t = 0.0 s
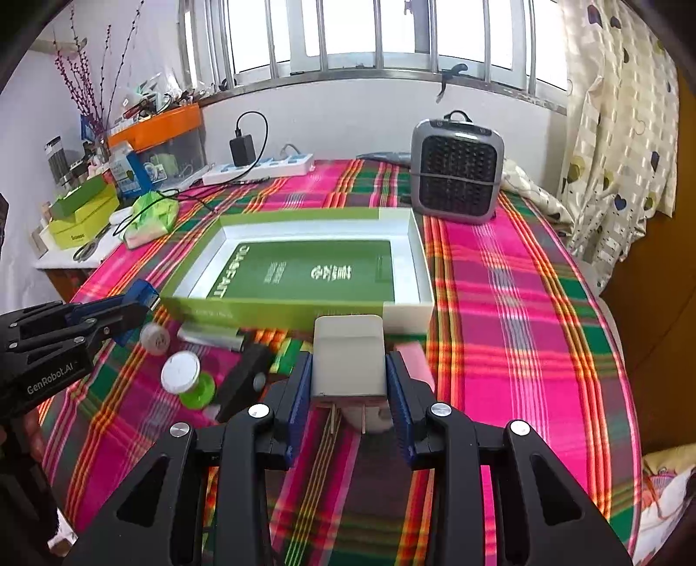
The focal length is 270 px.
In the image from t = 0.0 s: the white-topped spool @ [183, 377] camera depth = 15.3 cm.
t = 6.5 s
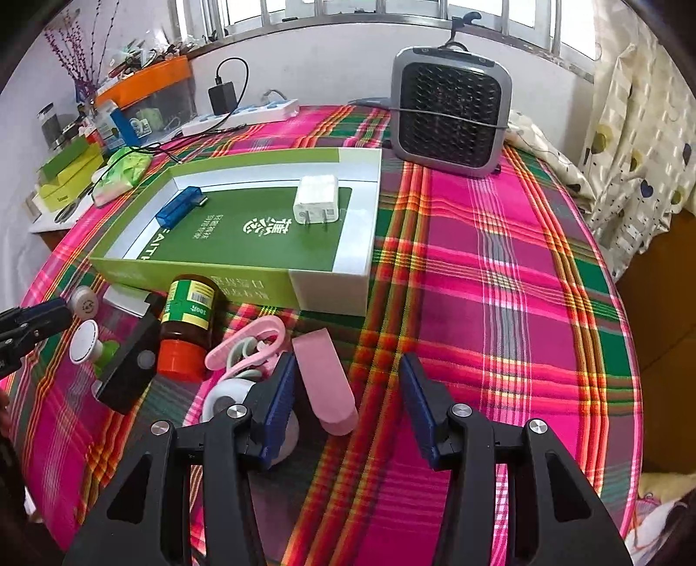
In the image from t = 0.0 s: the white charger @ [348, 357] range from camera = 11.4 cm.
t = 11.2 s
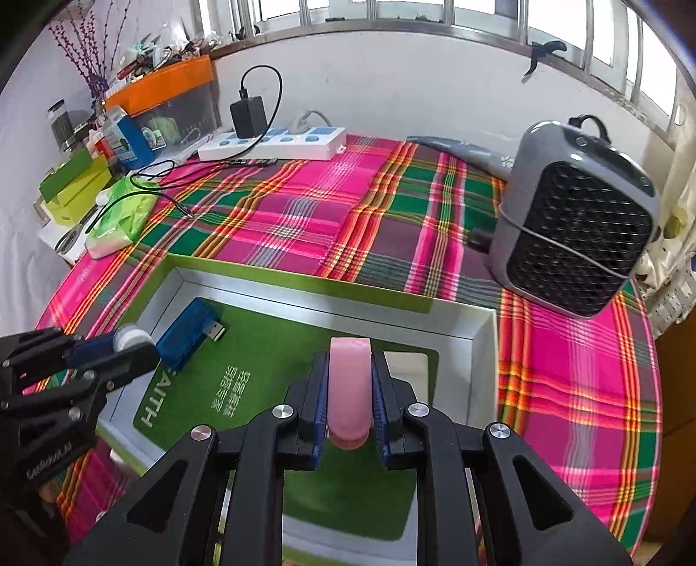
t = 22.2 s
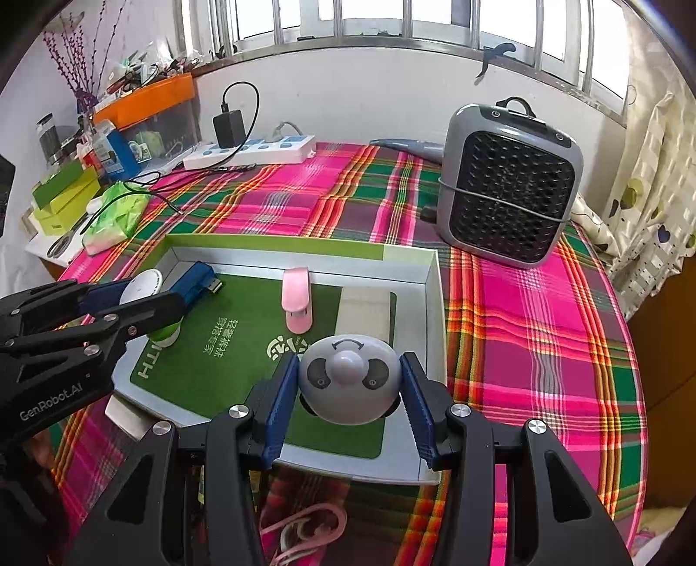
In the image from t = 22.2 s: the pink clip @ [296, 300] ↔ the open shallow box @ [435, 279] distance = 9.0 cm.
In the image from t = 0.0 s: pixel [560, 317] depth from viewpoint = 20.3 cm.
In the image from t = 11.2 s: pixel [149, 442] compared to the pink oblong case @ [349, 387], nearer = The pink oblong case @ [349, 387].
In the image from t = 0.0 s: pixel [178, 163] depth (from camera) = 56.9 cm.
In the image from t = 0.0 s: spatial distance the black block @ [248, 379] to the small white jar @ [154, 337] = 11.0 cm.
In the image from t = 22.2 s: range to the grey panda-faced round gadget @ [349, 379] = 10.3 cm.
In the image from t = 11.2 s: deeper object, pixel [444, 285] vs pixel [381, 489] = Pixel [444, 285].
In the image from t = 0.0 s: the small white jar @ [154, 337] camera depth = 18.9 cm.
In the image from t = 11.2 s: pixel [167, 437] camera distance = 12.6 cm.
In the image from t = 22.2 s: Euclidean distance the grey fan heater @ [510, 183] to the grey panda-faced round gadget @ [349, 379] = 17.5 cm.
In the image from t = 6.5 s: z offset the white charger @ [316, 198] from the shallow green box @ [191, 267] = 5.4 cm.
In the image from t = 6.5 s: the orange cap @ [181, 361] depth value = 11.1 cm.
